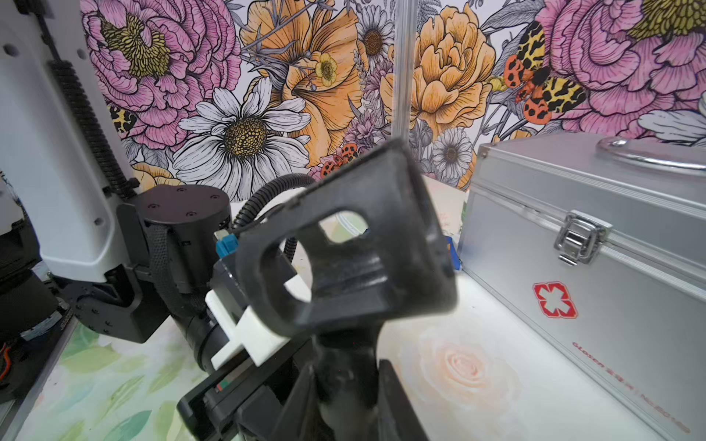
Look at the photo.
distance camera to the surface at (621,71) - 13.4 inches
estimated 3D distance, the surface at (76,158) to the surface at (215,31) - 18.8 inches
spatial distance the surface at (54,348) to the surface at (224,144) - 17.0 inches
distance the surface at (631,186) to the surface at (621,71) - 11.5 inches
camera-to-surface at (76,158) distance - 6.0 inches
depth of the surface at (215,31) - 19.3 inches
